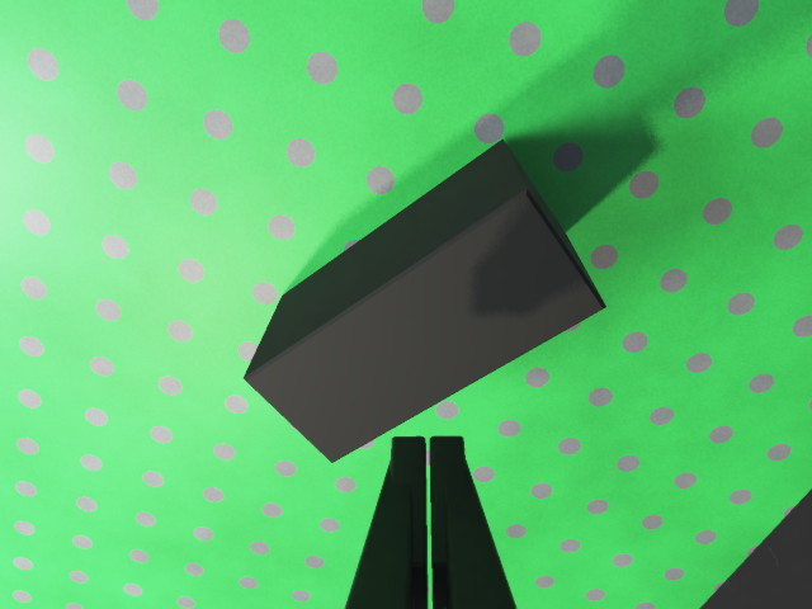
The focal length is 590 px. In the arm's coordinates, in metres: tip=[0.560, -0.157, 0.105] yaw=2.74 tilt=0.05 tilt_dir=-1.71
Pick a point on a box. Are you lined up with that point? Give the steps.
Box: at (423, 307)
Spot straight below the gripper: (428, 359)
Error right in the image ≈ 0.000 m
Error up in the image ≈ 0.014 m
Image right, in the arm's axes = (cos(yaw), sin(yaw)) = (cos(2.74), sin(2.74)) = (-0.920, 0.391)
Image up, in the arm's axes = (-sin(yaw), cos(yaw)) = (-0.391, -0.920)
Move = error right × image right + error up × image up = 0.000 × (-0.920, 0.391) + 0.014 × (-0.391, -0.920) = (-0.005, -0.013) m
New position = tip + move = (0.560, -0.157) + (-0.005, -0.013) = (0.555, -0.170) m
Length of the move = √((-0.005)² + (-0.013)²) = 0.014 m
Lined up (within 0.02 m)? 0.014 < 0.02, so yes
